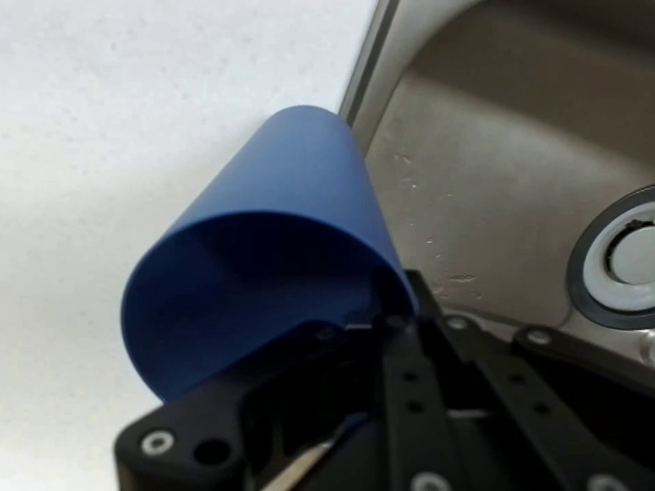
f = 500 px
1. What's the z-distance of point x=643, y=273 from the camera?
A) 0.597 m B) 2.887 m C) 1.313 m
A
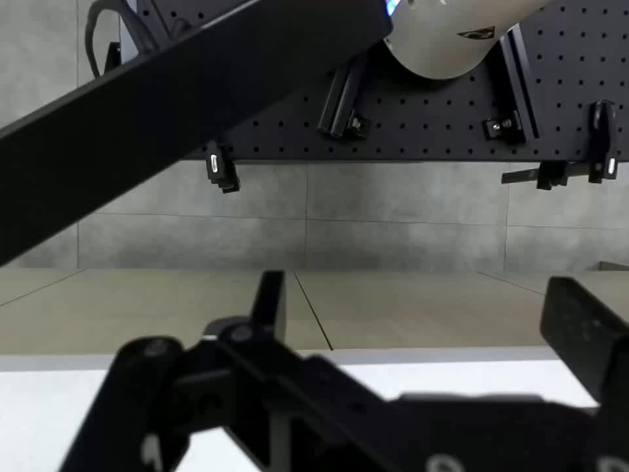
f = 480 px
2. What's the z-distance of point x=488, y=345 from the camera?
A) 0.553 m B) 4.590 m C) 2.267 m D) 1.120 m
A
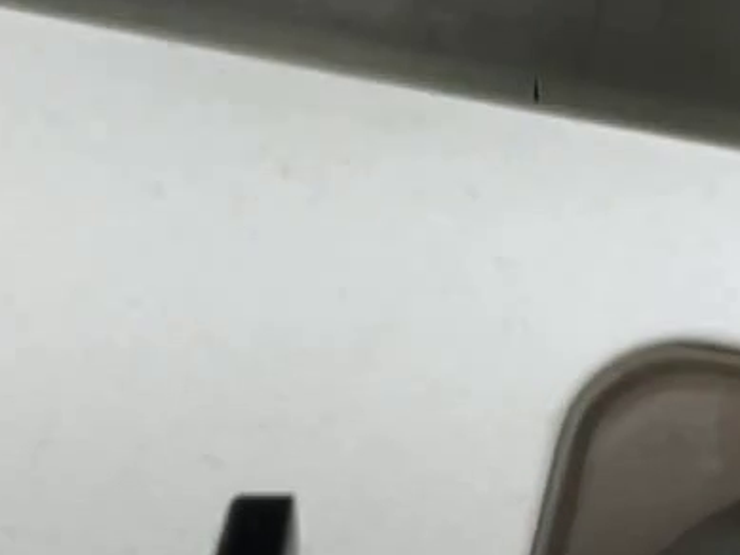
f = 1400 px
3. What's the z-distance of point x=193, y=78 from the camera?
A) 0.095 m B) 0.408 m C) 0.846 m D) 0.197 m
B
